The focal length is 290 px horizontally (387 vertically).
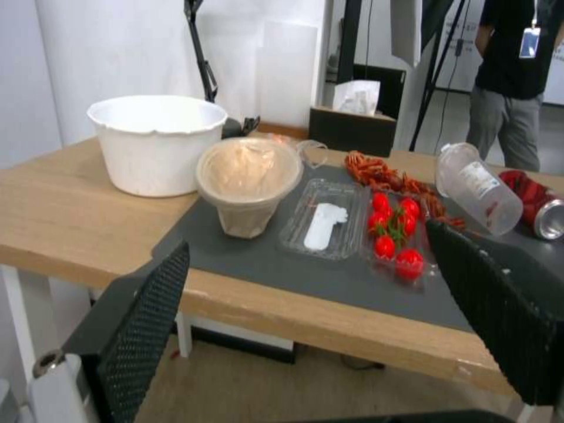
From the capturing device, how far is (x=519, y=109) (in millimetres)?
1737

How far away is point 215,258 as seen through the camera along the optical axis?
14.56 inches

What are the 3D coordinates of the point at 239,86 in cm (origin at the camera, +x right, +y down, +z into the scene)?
(-13.4, -30.1, 89.6)

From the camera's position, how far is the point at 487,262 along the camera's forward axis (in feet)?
0.281

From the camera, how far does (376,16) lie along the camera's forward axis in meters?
2.459

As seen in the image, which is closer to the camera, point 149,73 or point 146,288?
point 146,288

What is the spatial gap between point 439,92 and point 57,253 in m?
2.800

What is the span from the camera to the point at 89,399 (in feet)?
0.228

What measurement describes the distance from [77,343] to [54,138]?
3.933 ft

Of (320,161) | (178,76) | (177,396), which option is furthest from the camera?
(177,396)

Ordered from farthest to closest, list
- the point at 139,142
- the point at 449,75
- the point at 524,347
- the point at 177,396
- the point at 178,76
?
the point at 449,75 > the point at 177,396 > the point at 178,76 > the point at 139,142 > the point at 524,347

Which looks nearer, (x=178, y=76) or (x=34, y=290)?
(x=34, y=290)

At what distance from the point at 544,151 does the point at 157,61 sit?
3125mm

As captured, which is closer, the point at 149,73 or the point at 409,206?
the point at 409,206

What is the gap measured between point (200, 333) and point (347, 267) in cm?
106.5

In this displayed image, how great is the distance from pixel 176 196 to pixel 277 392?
86.0 cm

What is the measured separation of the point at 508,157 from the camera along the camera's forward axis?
187.2cm

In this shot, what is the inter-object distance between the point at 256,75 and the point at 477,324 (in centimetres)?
87.1

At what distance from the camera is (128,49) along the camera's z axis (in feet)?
3.003

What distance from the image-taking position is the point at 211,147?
46.0cm

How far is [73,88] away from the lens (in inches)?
39.03

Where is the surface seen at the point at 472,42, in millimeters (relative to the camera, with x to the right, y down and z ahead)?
(1497, -1019, 2235)

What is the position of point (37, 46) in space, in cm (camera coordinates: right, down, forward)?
(-77.5, -40.0, 89.3)
